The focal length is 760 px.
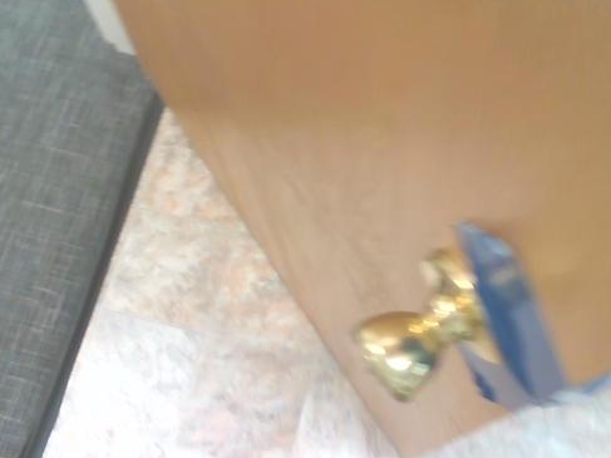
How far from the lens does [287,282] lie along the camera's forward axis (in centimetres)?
125.9

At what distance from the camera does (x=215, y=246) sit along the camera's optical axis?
1.328 meters

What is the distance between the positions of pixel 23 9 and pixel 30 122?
0.819ft

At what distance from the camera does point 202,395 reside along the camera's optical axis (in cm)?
124.7

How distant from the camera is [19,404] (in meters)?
1.252

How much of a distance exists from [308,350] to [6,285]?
0.540m

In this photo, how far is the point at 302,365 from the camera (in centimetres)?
125.8

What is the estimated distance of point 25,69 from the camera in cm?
145.3

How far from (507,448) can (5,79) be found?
1116mm

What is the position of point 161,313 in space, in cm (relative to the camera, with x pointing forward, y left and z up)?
(129.3, 24.7, -14.4)

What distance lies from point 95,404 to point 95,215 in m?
0.335

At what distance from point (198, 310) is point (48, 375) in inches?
10.78

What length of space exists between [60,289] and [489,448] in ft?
2.499

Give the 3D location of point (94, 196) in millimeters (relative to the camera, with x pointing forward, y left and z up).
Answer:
(1364, 381, 59)

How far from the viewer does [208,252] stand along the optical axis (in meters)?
1.325

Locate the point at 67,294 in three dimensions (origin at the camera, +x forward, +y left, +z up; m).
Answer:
(1.308, 0.415, -0.114)

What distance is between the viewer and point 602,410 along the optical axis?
122.8 cm

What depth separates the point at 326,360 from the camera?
49.60 inches
